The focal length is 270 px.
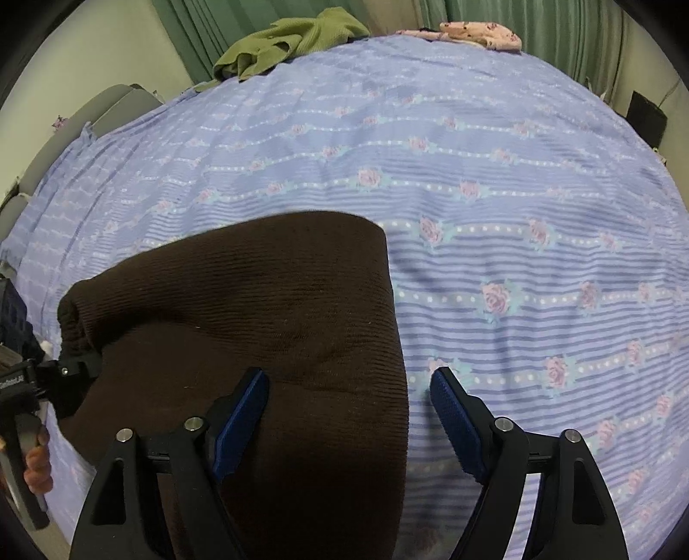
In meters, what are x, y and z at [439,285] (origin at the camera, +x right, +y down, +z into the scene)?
(0.058, -0.007, 0.162)

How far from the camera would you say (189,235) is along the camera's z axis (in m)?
0.230

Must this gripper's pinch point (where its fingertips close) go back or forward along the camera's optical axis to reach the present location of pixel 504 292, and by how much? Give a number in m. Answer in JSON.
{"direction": "forward", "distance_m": 0.022}

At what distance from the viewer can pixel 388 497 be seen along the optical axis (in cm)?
8.7

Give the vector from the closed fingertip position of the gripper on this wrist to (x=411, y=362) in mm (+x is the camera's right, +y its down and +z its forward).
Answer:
(35, 1, 16)

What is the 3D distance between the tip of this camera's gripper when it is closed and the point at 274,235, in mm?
78

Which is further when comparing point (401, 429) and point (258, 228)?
point (258, 228)

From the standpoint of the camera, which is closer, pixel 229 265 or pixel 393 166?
pixel 229 265

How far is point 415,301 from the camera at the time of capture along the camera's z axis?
160 millimetres

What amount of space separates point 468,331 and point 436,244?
0.209 ft

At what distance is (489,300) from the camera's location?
151 mm

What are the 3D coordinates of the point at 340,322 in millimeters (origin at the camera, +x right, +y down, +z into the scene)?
(-3, 12, 119)

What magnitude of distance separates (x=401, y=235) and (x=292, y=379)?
12.0cm

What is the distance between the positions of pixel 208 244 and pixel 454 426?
148 mm

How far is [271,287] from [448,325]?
103mm

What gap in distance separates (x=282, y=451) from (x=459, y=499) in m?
0.103

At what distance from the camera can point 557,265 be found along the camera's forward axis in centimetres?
15.0

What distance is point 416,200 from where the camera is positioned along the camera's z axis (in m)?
0.192

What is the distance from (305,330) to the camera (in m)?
0.122

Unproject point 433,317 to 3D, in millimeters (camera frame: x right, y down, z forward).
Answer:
(52, 12, 154)

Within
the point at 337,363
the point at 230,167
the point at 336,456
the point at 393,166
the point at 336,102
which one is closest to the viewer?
the point at 336,456

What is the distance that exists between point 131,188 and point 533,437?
24.03 inches

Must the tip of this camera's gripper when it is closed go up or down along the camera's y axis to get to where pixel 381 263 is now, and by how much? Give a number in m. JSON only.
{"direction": "up", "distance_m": 0.054}

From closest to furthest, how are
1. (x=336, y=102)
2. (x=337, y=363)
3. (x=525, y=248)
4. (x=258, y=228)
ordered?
(x=337, y=363), (x=258, y=228), (x=525, y=248), (x=336, y=102)

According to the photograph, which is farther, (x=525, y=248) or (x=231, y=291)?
(x=525, y=248)

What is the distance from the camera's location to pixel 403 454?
0.095 meters

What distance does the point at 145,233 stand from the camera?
0.837ft
